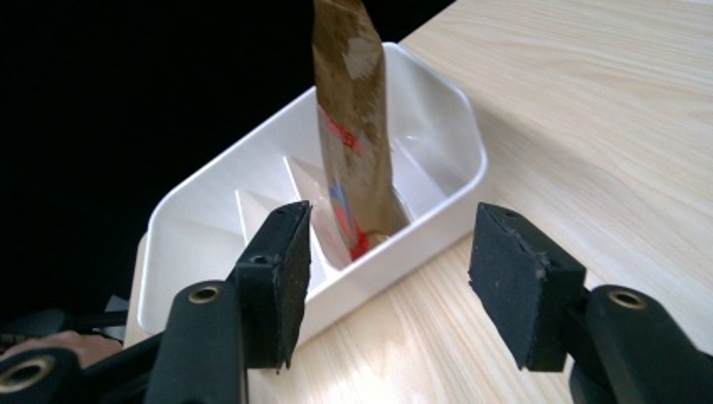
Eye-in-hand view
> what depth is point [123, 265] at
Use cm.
124.4 centimetres.
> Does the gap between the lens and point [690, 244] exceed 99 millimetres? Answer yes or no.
Yes.
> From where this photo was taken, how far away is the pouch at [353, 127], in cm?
20.6 centimetres.
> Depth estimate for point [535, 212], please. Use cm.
23.7 centimetres.
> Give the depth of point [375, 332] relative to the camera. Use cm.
24.1 centimetres.
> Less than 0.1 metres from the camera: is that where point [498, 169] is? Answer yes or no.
No.
